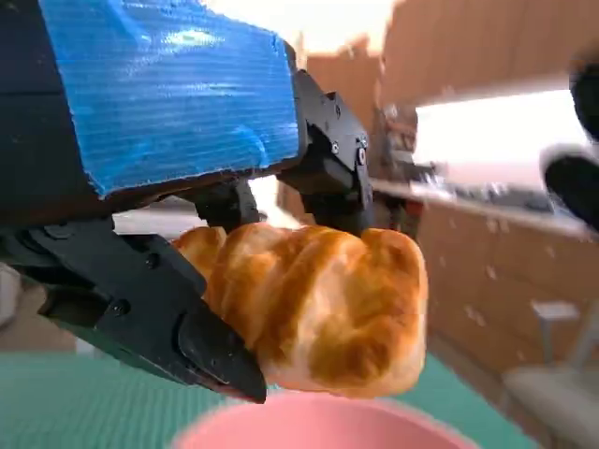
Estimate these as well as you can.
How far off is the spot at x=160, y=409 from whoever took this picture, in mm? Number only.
340
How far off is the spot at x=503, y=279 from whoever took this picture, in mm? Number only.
1877
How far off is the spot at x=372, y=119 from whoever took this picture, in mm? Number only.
3669
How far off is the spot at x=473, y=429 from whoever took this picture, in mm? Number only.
377
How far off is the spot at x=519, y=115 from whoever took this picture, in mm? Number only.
2241
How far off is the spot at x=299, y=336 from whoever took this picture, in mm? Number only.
111
